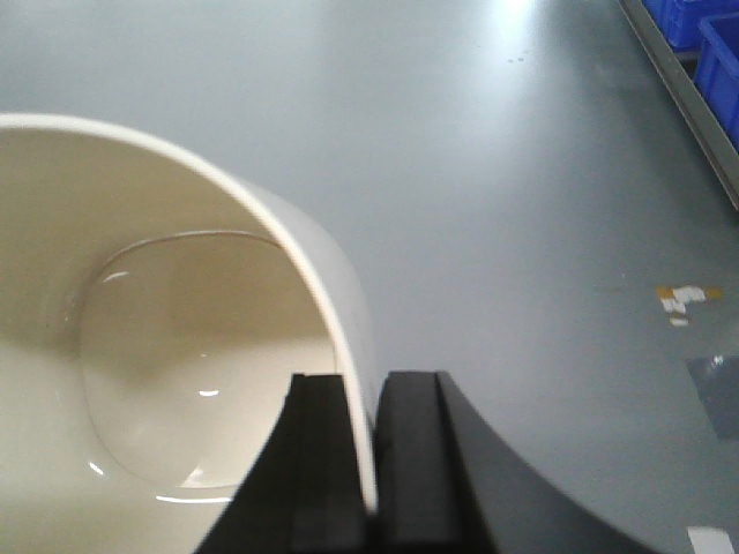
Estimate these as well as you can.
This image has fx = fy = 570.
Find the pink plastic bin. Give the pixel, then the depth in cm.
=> I can't tell, because I don't see any pink plastic bin.
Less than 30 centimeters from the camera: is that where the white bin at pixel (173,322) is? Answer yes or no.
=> yes
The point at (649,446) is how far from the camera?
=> 108 centimeters
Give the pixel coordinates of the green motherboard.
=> I can't tell, because I don't see any green motherboard.
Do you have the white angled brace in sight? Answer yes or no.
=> no
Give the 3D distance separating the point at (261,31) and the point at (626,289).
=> 157 centimeters
